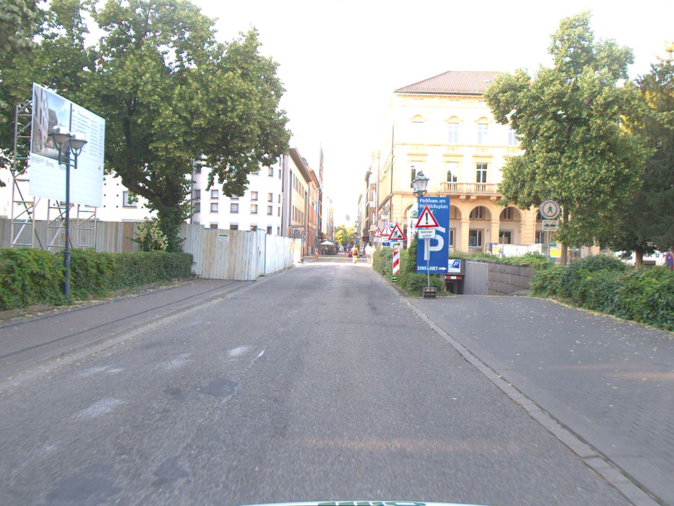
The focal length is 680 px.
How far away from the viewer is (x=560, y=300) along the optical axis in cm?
2069

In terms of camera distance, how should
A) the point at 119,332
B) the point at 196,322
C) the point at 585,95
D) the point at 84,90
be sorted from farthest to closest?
the point at 585,95
the point at 84,90
the point at 196,322
the point at 119,332

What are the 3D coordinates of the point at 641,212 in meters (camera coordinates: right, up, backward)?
(17.26, 2.20, -38.56)

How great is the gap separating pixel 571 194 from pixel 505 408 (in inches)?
1104

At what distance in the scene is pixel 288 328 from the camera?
1314 cm

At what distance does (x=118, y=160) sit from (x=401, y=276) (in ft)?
40.3

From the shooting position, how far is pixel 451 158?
73418 millimetres

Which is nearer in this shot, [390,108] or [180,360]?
[180,360]

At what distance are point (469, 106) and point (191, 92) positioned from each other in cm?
5479

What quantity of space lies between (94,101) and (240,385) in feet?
59.1

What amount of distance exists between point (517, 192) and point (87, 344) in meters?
31.1

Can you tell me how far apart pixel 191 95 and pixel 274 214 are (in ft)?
147

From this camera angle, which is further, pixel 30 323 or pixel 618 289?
pixel 618 289

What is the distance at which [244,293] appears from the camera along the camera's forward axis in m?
23.5

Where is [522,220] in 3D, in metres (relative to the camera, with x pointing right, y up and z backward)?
(20.07, 3.32, -73.46)

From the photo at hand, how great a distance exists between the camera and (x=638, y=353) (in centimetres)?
1051

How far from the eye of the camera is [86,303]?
15.6 meters

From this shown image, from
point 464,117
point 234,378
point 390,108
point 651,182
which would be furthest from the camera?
point 390,108

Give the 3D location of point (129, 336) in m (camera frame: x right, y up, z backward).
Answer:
(-3.57, -1.37, -11.69)

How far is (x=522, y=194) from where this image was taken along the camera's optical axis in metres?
36.0

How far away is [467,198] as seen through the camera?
73.4 m

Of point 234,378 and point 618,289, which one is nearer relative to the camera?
point 234,378

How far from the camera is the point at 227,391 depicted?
7345 millimetres
